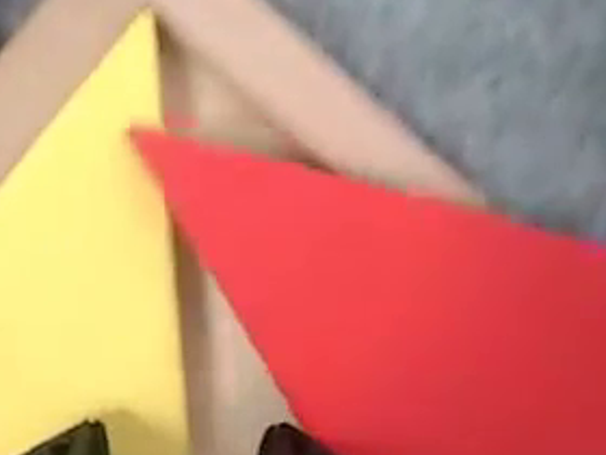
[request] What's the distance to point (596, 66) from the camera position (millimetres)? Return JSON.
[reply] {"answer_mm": 151}
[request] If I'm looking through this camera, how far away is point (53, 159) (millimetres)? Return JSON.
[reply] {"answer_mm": 123}
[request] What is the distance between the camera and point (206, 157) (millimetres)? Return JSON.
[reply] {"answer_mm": 124}
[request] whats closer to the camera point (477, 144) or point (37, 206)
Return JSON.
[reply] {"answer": "point (37, 206)"}
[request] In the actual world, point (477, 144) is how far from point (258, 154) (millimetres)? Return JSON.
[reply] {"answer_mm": 33}
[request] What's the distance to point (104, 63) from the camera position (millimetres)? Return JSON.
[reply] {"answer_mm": 124}
